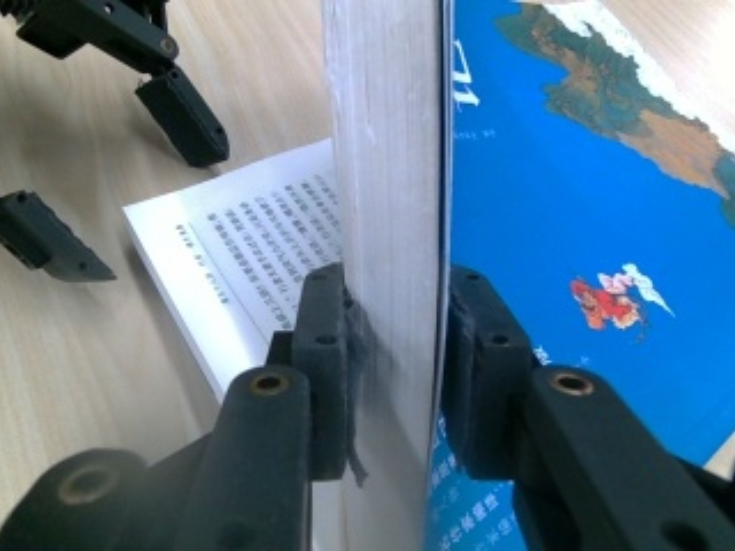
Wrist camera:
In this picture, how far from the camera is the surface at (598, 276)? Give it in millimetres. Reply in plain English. The surface at (598, 276) lies at roughly 221 millimeters from the camera.
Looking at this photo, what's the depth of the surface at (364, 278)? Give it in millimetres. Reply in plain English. Looking through the camera, the surface at (364, 278) is about 95 millimeters away.
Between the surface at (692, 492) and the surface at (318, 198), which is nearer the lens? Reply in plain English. Of the surface at (318, 198) and the surface at (692, 492), the camera is closer to the surface at (692, 492).
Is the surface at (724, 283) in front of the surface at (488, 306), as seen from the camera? nope
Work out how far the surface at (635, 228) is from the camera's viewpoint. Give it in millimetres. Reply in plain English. The camera depth at the surface at (635, 228) is 236 millimeters.
